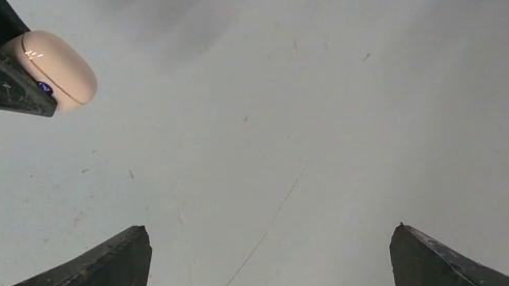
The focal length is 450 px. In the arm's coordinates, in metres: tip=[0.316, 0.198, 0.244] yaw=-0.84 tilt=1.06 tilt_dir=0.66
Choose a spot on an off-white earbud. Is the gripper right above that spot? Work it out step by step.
Off-white earbud: pixel (40, 52)
Where the gripper would land: (235, 251)
Gap right in the image ≈ -0.119 m
Gap up in the image ≈ 0.109 m
Image right, in the arm's axes = (cos(yaw), sin(yaw)) = (cos(-0.84), sin(-0.84)) = (0.667, -0.745)
Image up, in the arm's axes = (-sin(yaw), cos(yaw)) = (0.745, 0.667)
Move = gap right × image right + gap up × image up = -0.119 × (0.667, -0.745) + 0.109 × (0.745, 0.667) = (0.002, 0.161) m
Goal = tip + move = (0.316, 0.198) + (0.002, 0.161) = (0.318, 0.359) m
Distance to move = √(0.002² + 0.161²) = 0.161 m
Lined up (within 0.02 m)? 0.161 ≥ 0.02, so no
